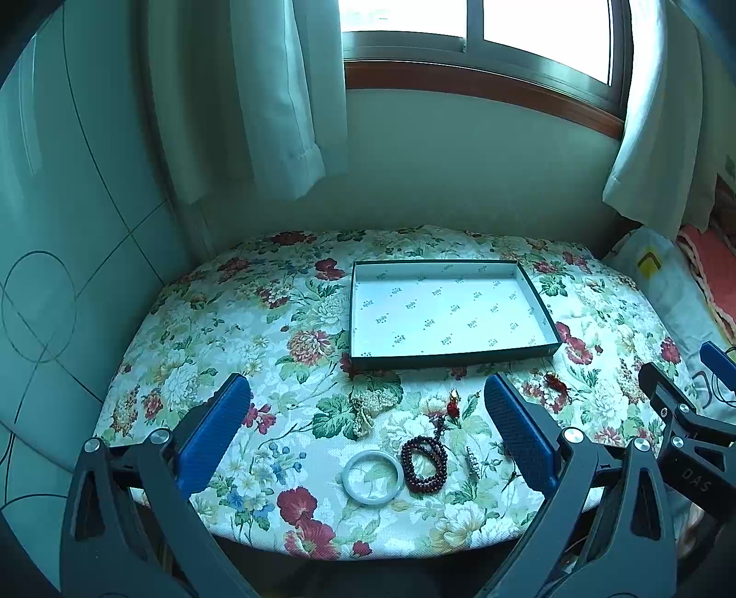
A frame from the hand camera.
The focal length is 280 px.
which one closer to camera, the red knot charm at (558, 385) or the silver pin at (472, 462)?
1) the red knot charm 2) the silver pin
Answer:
2)
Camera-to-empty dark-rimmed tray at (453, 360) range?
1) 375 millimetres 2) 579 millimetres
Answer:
1)
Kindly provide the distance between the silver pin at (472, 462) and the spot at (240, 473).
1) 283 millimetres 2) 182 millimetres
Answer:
1)
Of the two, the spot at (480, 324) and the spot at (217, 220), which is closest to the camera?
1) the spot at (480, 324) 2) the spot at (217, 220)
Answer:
1)
